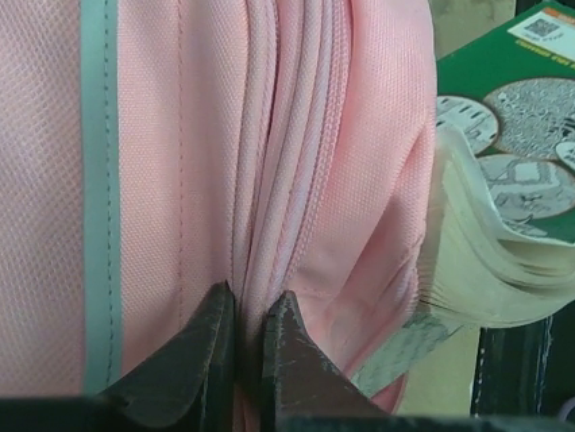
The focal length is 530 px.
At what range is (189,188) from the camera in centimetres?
14.0

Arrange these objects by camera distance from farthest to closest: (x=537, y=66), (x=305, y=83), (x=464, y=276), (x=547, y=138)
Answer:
(x=537, y=66) > (x=547, y=138) > (x=464, y=276) > (x=305, y=83)

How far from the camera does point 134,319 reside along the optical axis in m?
0.138

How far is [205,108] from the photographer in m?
0.135

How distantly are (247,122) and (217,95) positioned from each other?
0.039 ft

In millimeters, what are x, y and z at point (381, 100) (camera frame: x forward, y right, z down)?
(129, 23, -28)

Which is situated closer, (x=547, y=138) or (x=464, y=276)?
(x=464, y=276)

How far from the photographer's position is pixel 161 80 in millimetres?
139

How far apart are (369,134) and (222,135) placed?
0.036m

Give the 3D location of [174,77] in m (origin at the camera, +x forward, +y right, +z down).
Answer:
(0.139, -0.030, -0.037)

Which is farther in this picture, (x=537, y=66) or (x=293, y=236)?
(x=537, y=66)

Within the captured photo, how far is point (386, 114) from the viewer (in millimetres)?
130

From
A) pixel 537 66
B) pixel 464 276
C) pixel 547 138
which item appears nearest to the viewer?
pixel 464 276

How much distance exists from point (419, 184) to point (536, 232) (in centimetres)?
4.0

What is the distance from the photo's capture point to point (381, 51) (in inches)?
5.14

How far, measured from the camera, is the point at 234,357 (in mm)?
126

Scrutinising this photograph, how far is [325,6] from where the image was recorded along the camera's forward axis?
12.6cm

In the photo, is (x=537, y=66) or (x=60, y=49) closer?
(x=60, y=49)

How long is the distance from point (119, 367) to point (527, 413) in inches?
15.22

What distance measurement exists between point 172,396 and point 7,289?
0.084 m

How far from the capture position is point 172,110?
5.50 inches

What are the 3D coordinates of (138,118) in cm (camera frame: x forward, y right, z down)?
(13.8, -3.9, -2.6)

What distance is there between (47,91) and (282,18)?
0.065 m
